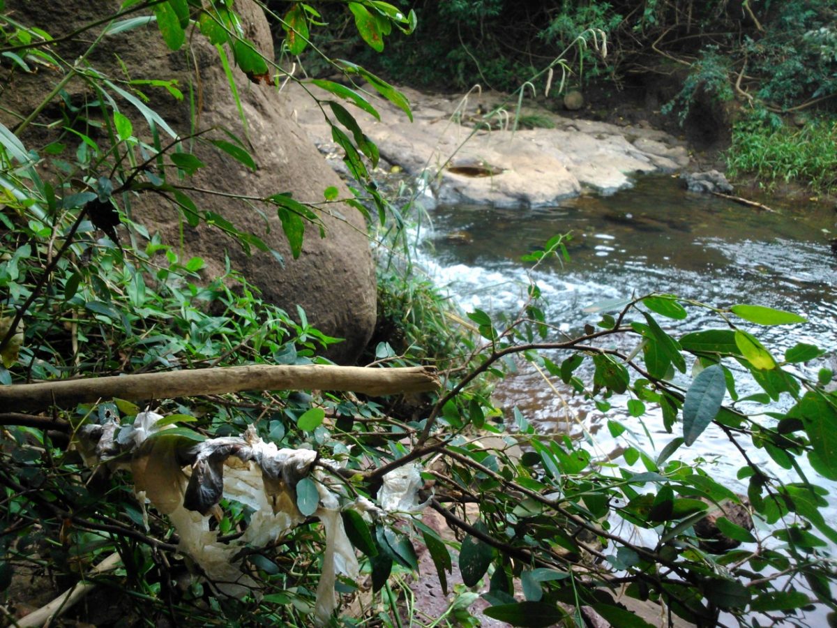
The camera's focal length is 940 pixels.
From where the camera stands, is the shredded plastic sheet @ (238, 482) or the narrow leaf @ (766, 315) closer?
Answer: The narrow leaf
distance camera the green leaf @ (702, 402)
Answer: 0.997 m
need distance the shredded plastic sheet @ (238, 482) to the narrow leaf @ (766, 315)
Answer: 0.644 m
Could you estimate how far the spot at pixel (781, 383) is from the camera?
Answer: 1.041 m
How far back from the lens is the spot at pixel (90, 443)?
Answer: 1.194 m
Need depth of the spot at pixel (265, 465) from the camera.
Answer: 1.125 m
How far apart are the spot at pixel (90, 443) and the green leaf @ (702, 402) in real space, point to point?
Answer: 0.750 m
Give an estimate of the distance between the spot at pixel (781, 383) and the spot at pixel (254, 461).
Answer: 0.617 m
